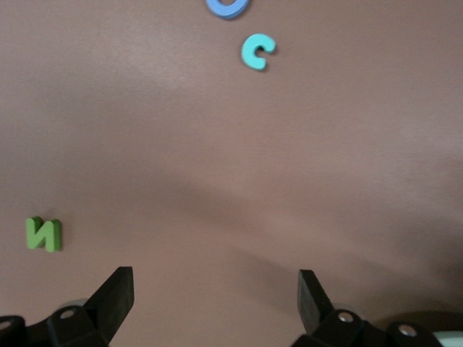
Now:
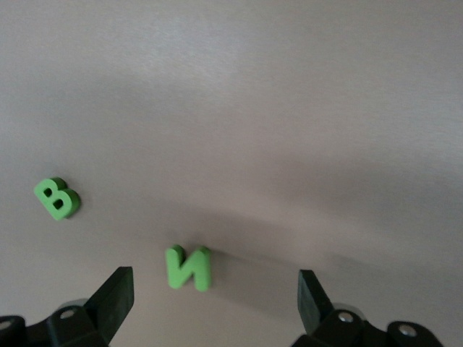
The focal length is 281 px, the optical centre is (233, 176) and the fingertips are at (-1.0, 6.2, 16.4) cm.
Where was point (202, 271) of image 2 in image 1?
[50, 236]
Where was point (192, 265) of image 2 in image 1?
[43, 232]
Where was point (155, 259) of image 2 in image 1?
[20, 226]
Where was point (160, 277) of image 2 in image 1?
[23, 240]
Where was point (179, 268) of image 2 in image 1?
[35, 233]
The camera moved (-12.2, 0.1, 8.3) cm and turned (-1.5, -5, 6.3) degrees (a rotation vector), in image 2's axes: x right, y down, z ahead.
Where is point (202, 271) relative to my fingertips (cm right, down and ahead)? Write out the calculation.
Match in image 1: (50, 236)
Lens distortion: small
Without the rotation = (50, 236) rotated by (1.5, 5, -6.3) degrees = (91, 243)
Disparity in x = 91 - 202 = -111 px
Pixels from centre = 91 - 233 = -142 px
Depth = (focal length * move right - pixels from centre * move ahead) / disparity = (281 * (-12.2) - (-142) * 8.3) / (-111) = (-3428.2 - (-1178.6)) / (-111) = -2249.6 / (-111) = 20.3 cm
Right of the camera = (x - centre x) * depth / focal length = (202 - 233) * 20.3 / 281 = -2.2 cm
Down from the camera = (y - centre y) * depth / focal length = (271 - 176) * 20.3 / 281 = 6.9 cm
From the fingertips = (right, down, depth) - fingertips = (-2.2, 6.9, 20.3) - (-1.0, 6.2, 16.4) = (-1.2, 0.7, 3.9) cm
Between the fingers? no
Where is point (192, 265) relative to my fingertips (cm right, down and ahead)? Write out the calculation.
Match in image 1: (43, 232)
Lens distortion: small
Without the rotation = (43, 232) rotated by (1.5, 5, -6.3) degrees = (84, 240)
Disparity in x = 84 - 192 = -108 px
Pixels from centre = 84 - 233 = -149 px
Depth = (focal length * move right - pixels from centre * move ahead) / disparity = (281 * (-12.2) - (-149) * 8.3) / (-108) = (-3428.2 - (-1236.7)) / (-108) = -2191.5 / (-108) = 20.3 cm
Right of the camera = (x - centre x) * depth / focal length = (192 - 233) * 20.3 / 281 = -3.0 cm
Down from the camera = (y - centre y) * depth / focal length = (265 - 176) * 20.3 / 281 = 6.4 cm
From the fingertips = (right, down, depth) - fingertips = (-3.0, 6.4, 20.3) - (-1.0, 6.2, 16.4) = (-2.0, 0.2, 3.9) cm
Between the fingers? no
